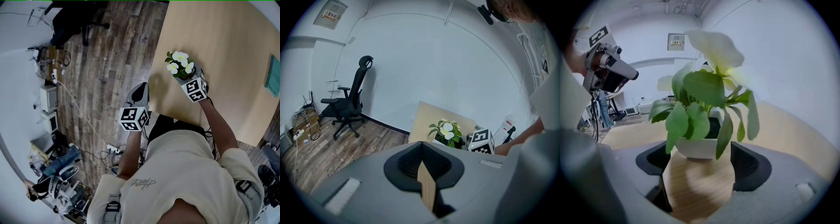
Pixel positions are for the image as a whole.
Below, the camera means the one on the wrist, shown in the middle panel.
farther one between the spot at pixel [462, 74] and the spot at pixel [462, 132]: spot at pixel [462, 74]
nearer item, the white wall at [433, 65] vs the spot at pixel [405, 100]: white wall at [433, 65]
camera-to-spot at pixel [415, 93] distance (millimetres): 921
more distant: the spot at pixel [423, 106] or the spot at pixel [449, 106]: spot at pixel [449, 106]
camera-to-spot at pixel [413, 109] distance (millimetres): 1018
